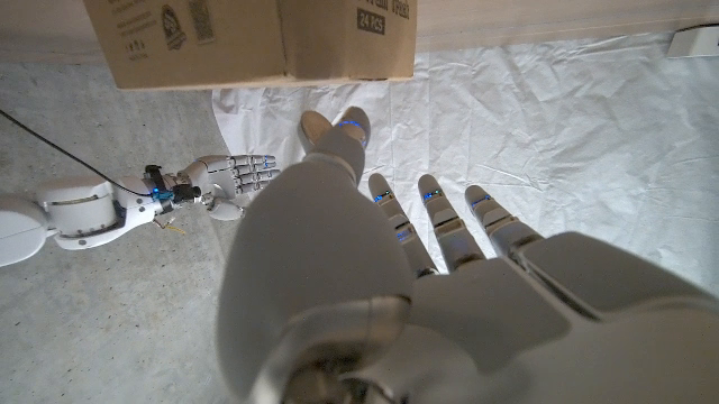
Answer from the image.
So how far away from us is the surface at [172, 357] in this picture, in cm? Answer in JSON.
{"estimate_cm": 99.1}
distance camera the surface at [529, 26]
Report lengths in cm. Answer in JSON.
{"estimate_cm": 39.8}
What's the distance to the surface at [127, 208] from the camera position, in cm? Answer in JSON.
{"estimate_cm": 37.0}
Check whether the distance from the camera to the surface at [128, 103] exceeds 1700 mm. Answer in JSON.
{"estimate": false}
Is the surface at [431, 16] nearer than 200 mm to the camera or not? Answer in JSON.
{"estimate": false}
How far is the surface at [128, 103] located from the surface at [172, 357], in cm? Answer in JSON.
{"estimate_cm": 86.7}
